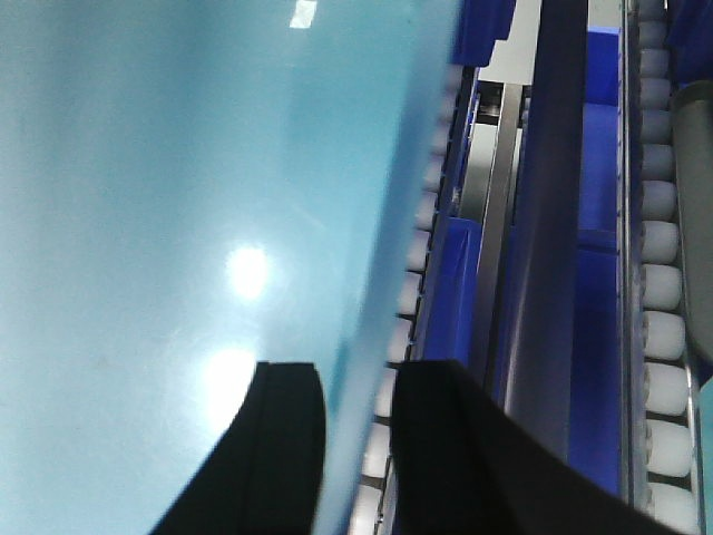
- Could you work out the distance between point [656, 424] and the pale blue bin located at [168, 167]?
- About 317mm
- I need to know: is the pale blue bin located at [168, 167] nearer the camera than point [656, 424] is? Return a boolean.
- True
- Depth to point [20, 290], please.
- About 222mm
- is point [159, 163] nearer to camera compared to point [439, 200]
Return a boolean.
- True
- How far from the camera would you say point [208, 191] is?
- About 232mm
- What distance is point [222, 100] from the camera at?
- About 238mm
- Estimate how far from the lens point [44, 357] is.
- About 223mm
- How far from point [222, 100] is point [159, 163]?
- About 38mm
